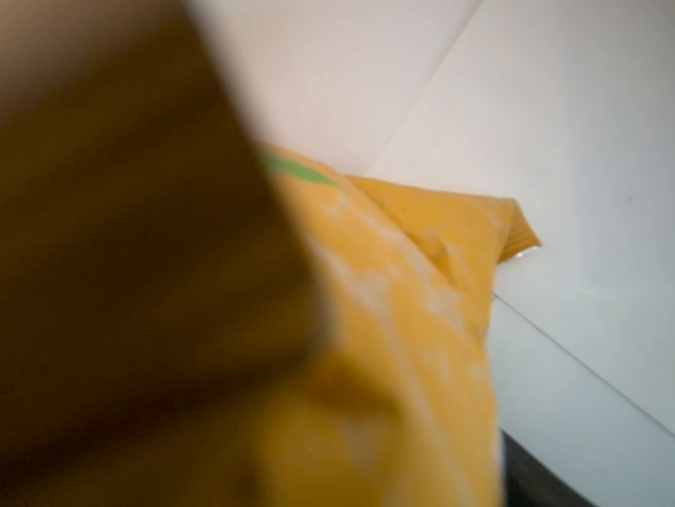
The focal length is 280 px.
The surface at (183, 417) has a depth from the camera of 58 mm.
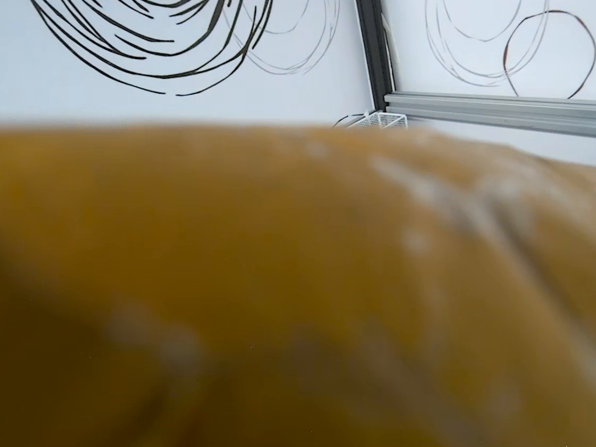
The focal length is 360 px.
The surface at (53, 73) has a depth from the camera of 481 mm.
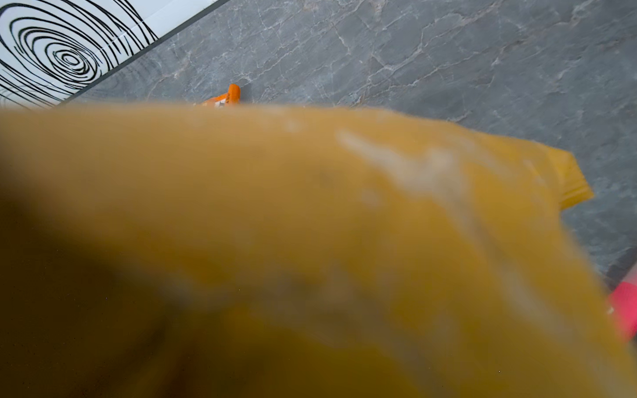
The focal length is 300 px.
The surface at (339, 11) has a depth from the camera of 273 mm.
